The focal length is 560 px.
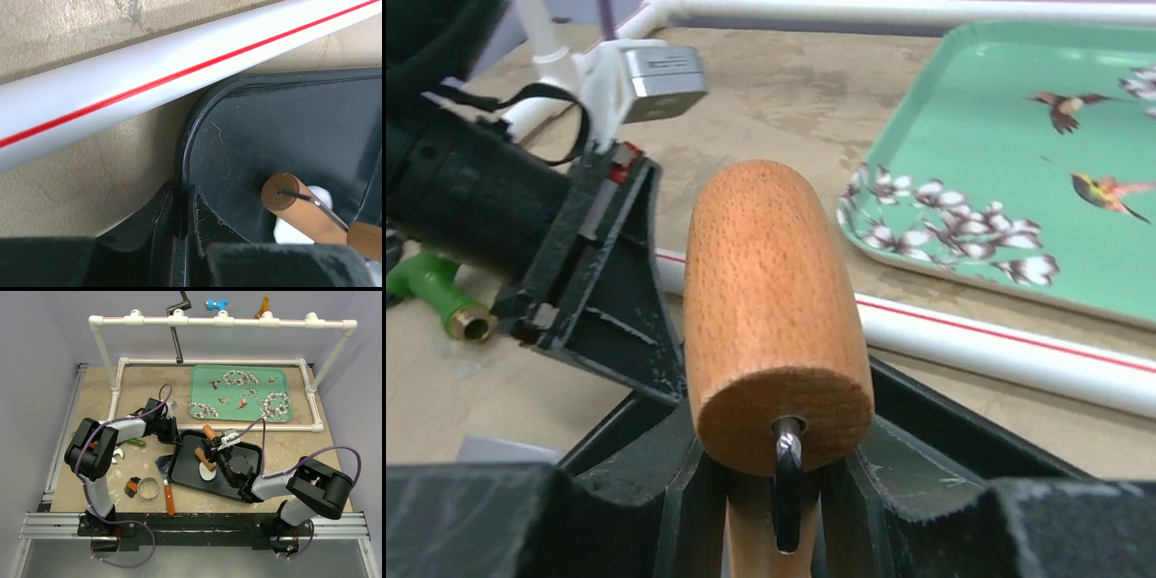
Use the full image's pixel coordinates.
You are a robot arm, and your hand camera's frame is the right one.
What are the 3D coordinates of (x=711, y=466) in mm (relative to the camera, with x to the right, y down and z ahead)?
(-10, 29, 90)

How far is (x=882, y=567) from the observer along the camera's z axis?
0.199 feet

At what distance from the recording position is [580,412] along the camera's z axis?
306 mm

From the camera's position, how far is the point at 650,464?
0.08 m

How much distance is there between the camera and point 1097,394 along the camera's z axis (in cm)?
24.2

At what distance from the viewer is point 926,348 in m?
0.27

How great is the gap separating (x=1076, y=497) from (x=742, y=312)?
0.05 metres

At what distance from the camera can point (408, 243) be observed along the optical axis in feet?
1.46

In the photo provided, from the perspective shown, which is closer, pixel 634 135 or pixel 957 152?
pixel 957 152

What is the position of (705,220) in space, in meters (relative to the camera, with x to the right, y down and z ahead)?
(-0.012, -0.012, 0.101)

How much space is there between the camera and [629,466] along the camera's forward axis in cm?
8.2

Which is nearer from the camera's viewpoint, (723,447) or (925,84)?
(723,447)

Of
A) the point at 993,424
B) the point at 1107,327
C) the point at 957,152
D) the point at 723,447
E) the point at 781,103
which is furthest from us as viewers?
the point at 781,103

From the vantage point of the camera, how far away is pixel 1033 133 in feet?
1.29

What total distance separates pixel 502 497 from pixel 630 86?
244 millimetres

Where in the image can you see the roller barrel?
(774, 312)

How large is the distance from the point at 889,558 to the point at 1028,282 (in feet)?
0.92

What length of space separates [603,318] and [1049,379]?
204 millimetres
